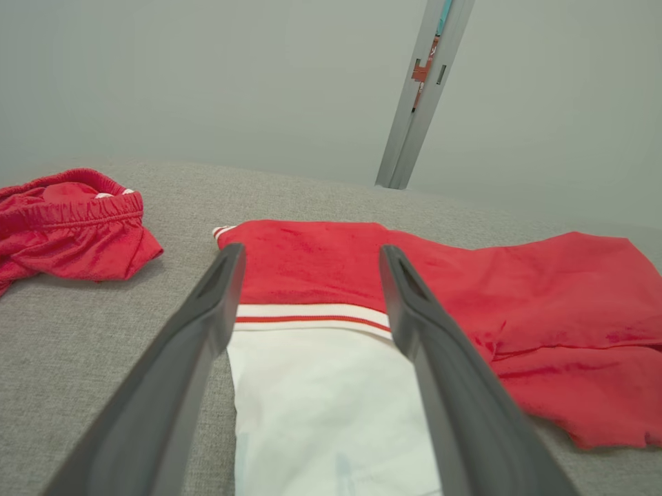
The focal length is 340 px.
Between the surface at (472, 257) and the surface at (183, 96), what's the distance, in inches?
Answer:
23.5 inches
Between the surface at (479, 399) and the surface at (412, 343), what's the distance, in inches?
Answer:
0.8 inches
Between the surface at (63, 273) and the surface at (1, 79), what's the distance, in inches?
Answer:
26.6 inches
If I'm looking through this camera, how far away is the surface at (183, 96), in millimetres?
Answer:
616 millimetres
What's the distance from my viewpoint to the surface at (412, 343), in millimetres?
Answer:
81 millimetres
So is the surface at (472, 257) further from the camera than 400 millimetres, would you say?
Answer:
No
